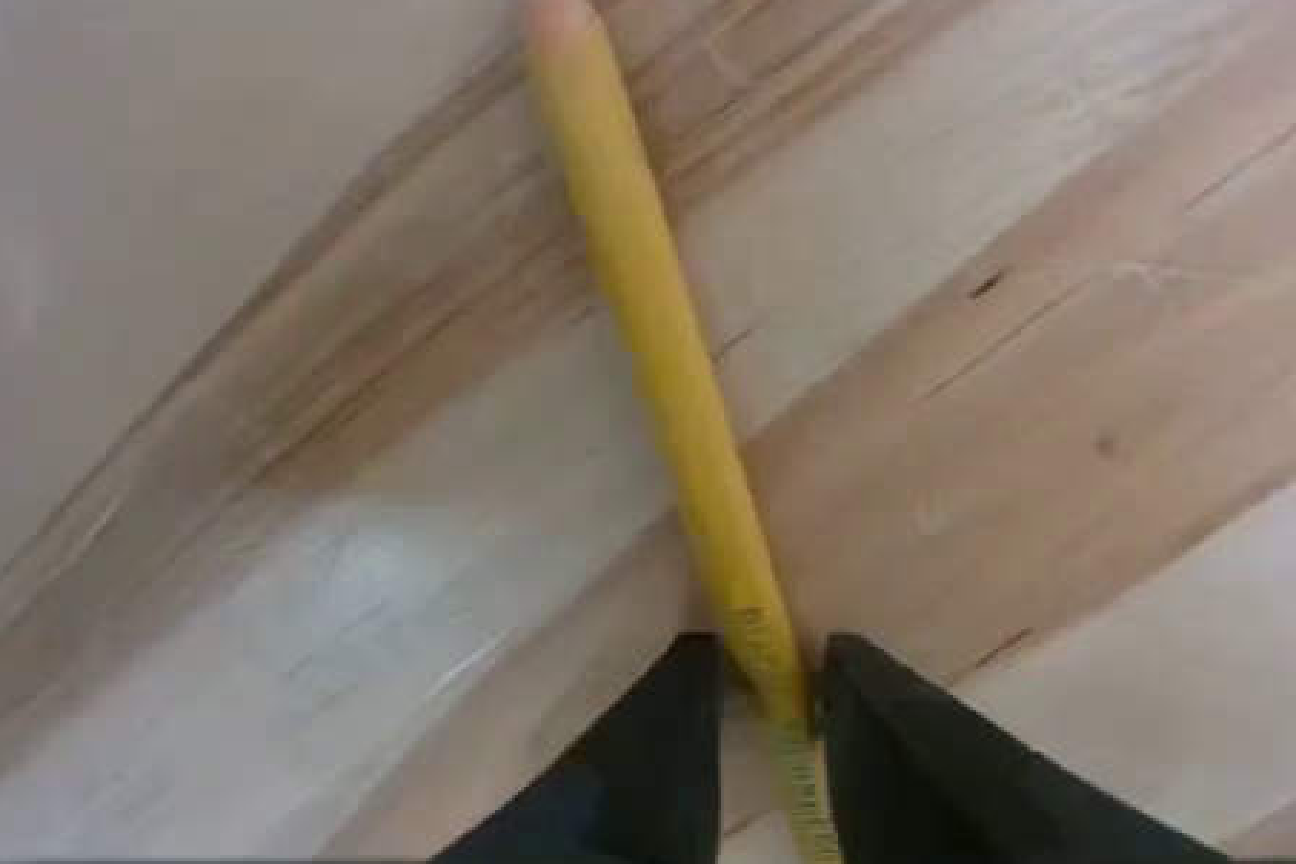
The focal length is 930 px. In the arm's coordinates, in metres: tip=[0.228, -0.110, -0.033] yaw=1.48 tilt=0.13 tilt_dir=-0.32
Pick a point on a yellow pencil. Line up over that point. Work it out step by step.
Yellow pencil: at (585, 104)
Spot straight below the gripper: (771, 670)
Offset right in the picture: about -0.018 m
Offset up in the picture: about 0.062 m
Picture right, in the arm's axes = (cos(yaw), sin(yaw)) = (cos(1.48), sin(1.48)) = (0.091, 0.996)
Picture up, in the arm's axes = (-sin(yaw), cos(yaw)) = (-0.996, 0.091)
Move = offset right * picture right + offset up * picture up = -0.018 * (0.091, 0.996) + 0.062 * (-0.996, 0.091) = (-0.063, -0.012) m
Target = tip + move = (0.228, -0.110) + (-0.063, -0.012) = (0.165, -0.122) m
Length of the move = sqrt((-0.063)^2 + (-0.012)^2) = 0.064 m
Lined up already (within 0.02 m)? 0.064 >= 0.02, so no
